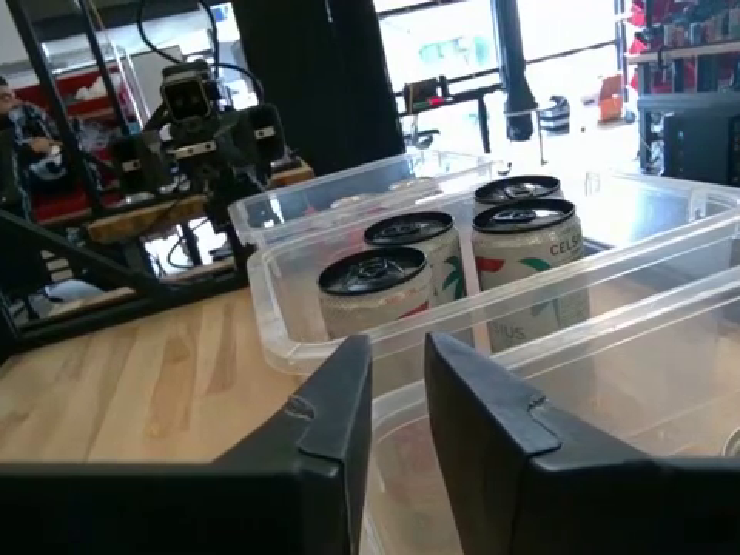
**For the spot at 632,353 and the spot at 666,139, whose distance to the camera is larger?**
spot at 666,139

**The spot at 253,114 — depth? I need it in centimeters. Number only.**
55.6

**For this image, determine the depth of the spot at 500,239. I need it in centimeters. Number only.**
26.0

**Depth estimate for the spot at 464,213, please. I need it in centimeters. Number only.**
41.3

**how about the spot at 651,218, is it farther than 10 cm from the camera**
yes

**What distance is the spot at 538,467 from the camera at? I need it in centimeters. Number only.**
5.7

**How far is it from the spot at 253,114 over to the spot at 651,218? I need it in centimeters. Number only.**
41.6

